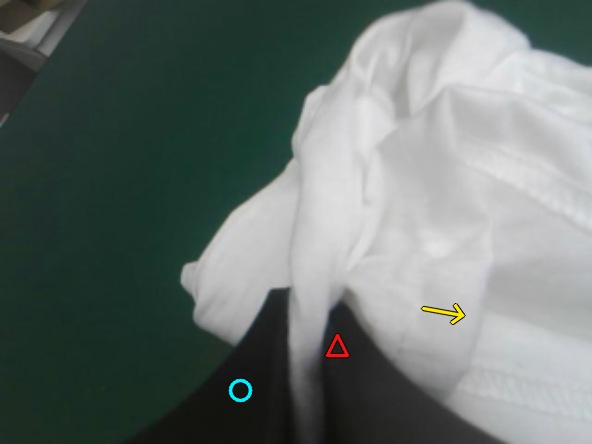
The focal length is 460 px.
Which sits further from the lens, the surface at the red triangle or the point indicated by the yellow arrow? point indicated by the yellow arrow
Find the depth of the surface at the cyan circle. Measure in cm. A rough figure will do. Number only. 7
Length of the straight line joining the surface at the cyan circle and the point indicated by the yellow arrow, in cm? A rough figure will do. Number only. 7
